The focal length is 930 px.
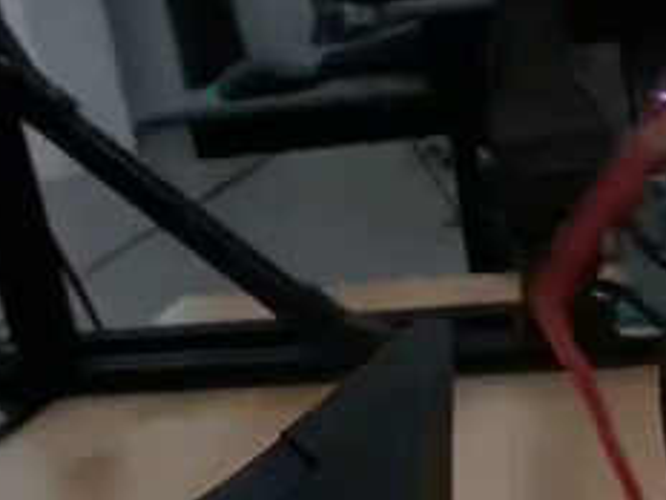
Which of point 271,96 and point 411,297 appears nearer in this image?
point 411,297

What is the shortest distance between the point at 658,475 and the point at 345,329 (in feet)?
0.763

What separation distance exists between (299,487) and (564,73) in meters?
0.482

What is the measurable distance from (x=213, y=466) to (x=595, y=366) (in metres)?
0.229

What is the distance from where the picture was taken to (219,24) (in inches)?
208.60

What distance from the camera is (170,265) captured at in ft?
11.743

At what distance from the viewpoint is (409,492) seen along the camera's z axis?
0.078 m

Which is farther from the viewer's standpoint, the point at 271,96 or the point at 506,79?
the point at 271,96

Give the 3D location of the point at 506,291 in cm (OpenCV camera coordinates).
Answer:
(13.1, 3.1, 68.6)

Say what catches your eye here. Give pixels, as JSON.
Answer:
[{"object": "rising strand", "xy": [627, 452]}]

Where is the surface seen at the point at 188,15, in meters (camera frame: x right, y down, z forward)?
(-0.787, -1.310, 5.279)

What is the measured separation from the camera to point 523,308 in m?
0.596

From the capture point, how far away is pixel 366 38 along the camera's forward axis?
3.487 ft

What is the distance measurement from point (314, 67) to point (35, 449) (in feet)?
1.890

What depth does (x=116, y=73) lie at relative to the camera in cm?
550.5

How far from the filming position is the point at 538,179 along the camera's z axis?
515 millimetres

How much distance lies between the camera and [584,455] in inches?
18.27

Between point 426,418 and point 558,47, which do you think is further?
point 558,47
